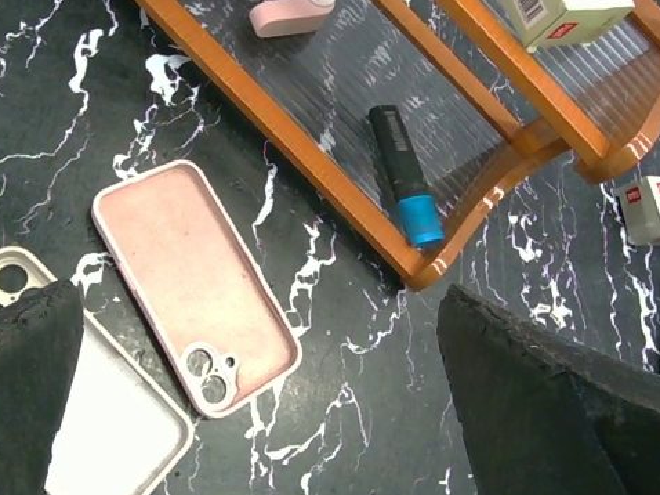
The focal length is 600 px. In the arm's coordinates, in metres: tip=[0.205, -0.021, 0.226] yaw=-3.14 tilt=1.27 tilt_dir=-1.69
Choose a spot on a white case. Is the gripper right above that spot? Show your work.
White case: pixel (109, 429)
Spot straight below the gripper: (120, 384)
Gap right in the picture ~ -0.003 m
Gap up in the picture ~ -0.024 m
Picture right, in the arm's axes = (cos(yaw), sin(yaw)) = (cos(-3.14), sin(-3.14)) = (-1.000, -0.002)
Picture up, in the arm's axes = (-sin(yaw), cos(yaw)) = (0.002, -1.000)
Move = gap right * picture right + gap up * picture up = -0.003 * (-1.000, -0.002) + (-0.024) * (0.002, -1.000) = (0.003, 0.024) m
Goal = tip + move = (0.205, -0.021) + (0.003, 0.024) = (0.208, 0.003) m
Length of the move = sqrt(0.003**2 + 0.024**2) = 0.024 m
Lined up (within 0.02 m)? 0.024 >= 0.02, so no
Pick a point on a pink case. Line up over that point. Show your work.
Pink case: pixel (195, 282)
Spot straight below the gripper: (120, 384)
Gap right in the picture ~ 0.039 m
Gap up in the picture ~ 0.062 m
Picture right, in the arm's axes = (cos(yaw), sin(yaw)) = (cos(-3.14), sin(-3.14)) = (-1.000, -0.002)
Picture up, in the arm's axes = (-sin(yaw), cos(yaw)) = (0.002, -1.000)
Move = gap right * picture right + gap up * picture up = 0.039 * (-1.000, -0.002) + 0.062 * (0.002, -1.000) = (-0.039, -0.062) m
Goal = tip + move = (0.205, -0.021) + (-0.039, -0.062) = (0.166, -0.083) m
Length of the move = sqrt((-0.039)**2 + (-0.062)**2) = 0.073 m
Already lined up (within 0.02 m)? 0.073 >= 0.02, so no
